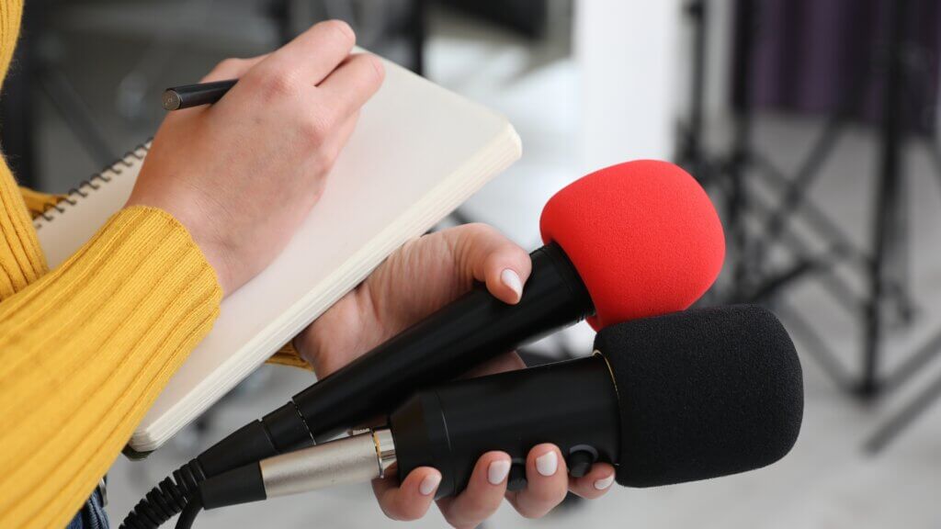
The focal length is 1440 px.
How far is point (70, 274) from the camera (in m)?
0.55
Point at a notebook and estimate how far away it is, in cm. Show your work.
Position in the image: (328, 246)
Edge pixels: (132, 438), (502, 118)
Span in pixels = √((502 - 132)² + (438 - 118)²) = 489 px
True span ≈ 22.1 cm
Depth = focal length × true span / span in pixels = 1440 × 22.1 / 489 = 65.1 cm
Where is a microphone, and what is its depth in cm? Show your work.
Position in the image: (584, 413)
Edge pixels: (198, 489), (800, 376)
Span in pixels = √((800 - 198)² + (489 - 376)²) = 613 px
True span ≈ 23.3 cm
Depth = focal length × true span / span in pixels = 1440 × 23.3 / 613 = 54.7 cm
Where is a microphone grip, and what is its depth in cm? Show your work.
Position in the image: (442, 348)
Edge pixels: (273, 436), (578, 277)
Span in pixels = √((578 - 273)² + (436 - 277)²) = 344 px
True span ≈ 13.9 cm
Depth = focal length × true span / span in pixels = 1440 × 13.9 / 344 = 58.2 cm
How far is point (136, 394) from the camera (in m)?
0.55
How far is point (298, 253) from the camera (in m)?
0.64
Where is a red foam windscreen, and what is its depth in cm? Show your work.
Position in the image: (637, 239)
Edge pixels: (547, 203), (719, 269)
Span in pixels = √((719 - 547)² + (269 - 203)²) = 184 px
True span ≈ 7.7 cm
Depth = focal length × true span / span in pixels = 1440 × 7.7 / 184 = 60.3 cm
